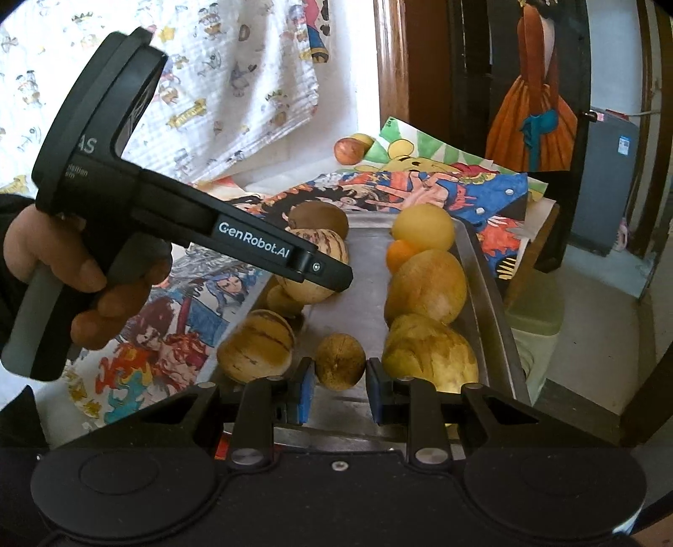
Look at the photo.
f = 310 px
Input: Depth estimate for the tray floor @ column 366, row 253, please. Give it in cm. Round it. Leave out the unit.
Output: 32
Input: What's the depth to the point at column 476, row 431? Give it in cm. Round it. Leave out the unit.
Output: 7
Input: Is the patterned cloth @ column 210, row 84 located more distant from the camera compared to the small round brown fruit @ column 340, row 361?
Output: Yes
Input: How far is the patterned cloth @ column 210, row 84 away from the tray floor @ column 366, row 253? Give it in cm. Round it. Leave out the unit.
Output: 37
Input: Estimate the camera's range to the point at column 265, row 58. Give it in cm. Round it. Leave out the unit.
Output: 44
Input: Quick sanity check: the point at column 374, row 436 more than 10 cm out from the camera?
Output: Yes
